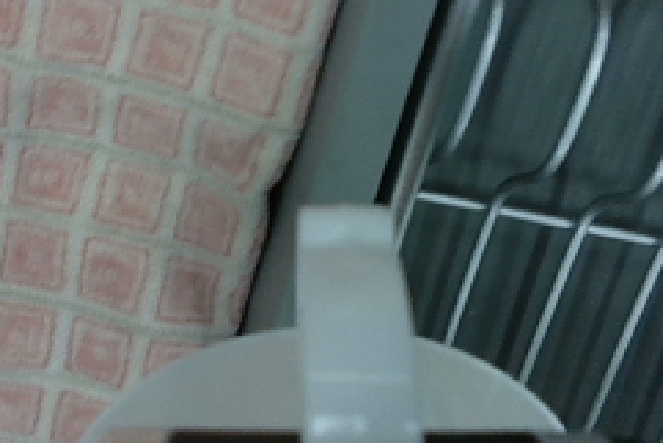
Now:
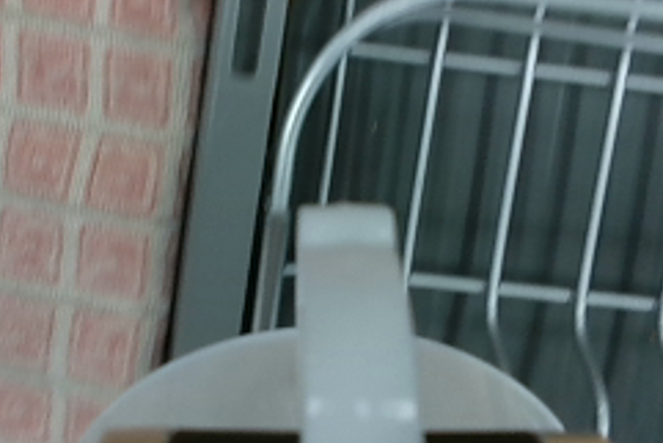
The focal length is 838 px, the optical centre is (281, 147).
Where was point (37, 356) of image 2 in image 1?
out of view
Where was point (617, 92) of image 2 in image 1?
out of view
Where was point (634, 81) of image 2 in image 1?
out of view
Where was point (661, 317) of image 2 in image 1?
out of view
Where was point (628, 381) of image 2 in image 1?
out of view
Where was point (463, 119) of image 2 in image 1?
out of view
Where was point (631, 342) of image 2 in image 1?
out of view
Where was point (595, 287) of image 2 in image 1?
out of view
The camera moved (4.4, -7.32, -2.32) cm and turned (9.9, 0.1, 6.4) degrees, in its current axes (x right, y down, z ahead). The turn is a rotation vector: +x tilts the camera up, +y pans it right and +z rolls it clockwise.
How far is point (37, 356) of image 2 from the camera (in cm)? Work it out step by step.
Match in image 1: out of view, so can't triangulate
Depth ≈ 22.5 cm
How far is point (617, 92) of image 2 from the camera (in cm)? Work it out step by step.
Match in image 1: out of view, so can't triangulate
Depth ≈ 29.9 cm
